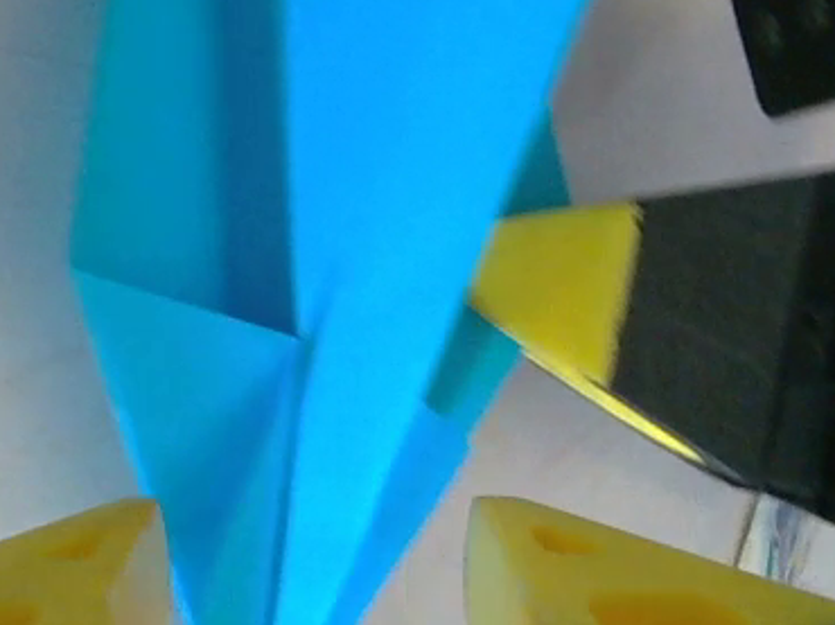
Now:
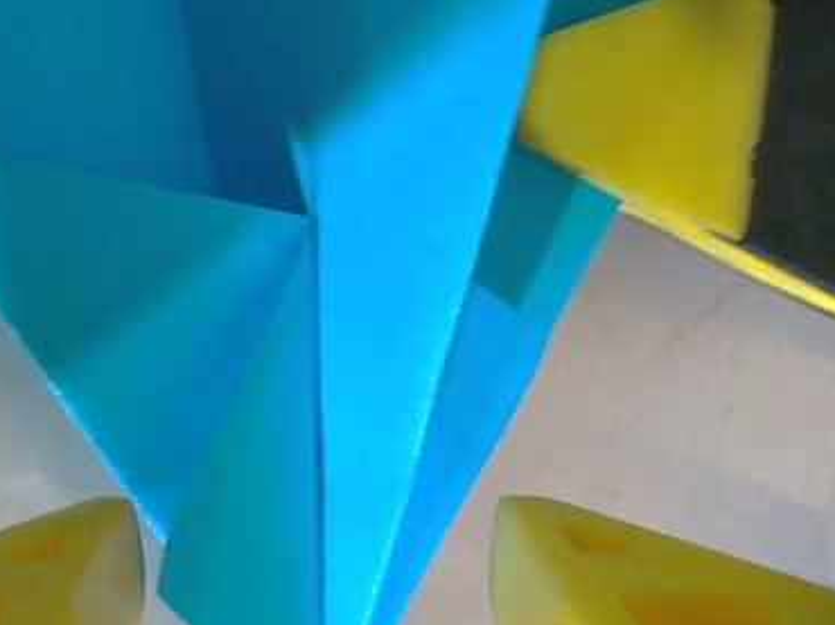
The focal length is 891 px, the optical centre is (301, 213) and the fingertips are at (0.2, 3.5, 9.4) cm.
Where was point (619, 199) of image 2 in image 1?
[524, 348]
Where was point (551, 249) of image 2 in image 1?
[475, 383]
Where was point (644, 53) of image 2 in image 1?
[553, 255]
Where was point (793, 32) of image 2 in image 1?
[650, 249]
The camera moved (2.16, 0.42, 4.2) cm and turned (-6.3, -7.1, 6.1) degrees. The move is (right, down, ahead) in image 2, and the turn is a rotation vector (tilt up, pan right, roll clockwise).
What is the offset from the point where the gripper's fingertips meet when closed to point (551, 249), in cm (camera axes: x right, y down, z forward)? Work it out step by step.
In image 1: (475, 383)
Lens distortion: small
With the camera's turn undone = (475, 383) rotated by (6.3, 7.1, -6.1) degrees = (602, 262)
Disparity in x = 602 - 551 = 51 px
Pixels from centre = 602 - 301 = 301 px
Depth = (focal length * move right - pixels from centre * move ahead) / disparity = (891 * 2.16 - 301 * 4.2) / 51 = (1924.56 - 1264.2) / 51 = 660.36 / 51 = 12.9 cm
Right of the camera = (x - centre x) * depth / focal length = (551 - 301) * 12.9 / 891 = 3.6 cm
Down from the camera = (y - centre y) * depth / focal length = (249 - 213) * 12.9 / 891 = 0.5 cm
Offset = (right, down, depth) - fingertips = (3.6, 0.5, 12.9) - (0.2, 3.5, 9.4) = (3.4, -3.0, 3.5) cm
Would closing now pinch that exact spot? no
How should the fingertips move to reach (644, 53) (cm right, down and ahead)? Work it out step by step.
In image 1: (553, 255)
Lens distortion: small
With the camera's turn undone = (553, 255) rotated by (6.3, 7.1, -6.1) degrees = (676, 122)
Disparity in y = 122 - 53 = 69 px
Pixels from centre = 122 - 213 = -91 px
Depth = (focal length * move down - pixels from centre * move ahead) / disparity = (891 * 0.42 - (-91) * 4.2) / 69 = (374.22 - (-382.2)) / 69 = 756.42 / 69 = 11.0 cm
Right of the camera = (x - centre x) * depth / focal length = (644 - 301) * 11.0 / 891 = 4.2 cm
Down from the camera = (y - centre y) * depth / focal length = (53 - 213) * 11.0 / 891 = -2.0 cm
Offset = (right, down, depth) - fingertips = (4.2, -2.0, 11.0) - (0.2, 3.5, 9.4) = (4.0, -5.5, 1.6) cm
Would closing now pinch that exact spot? no
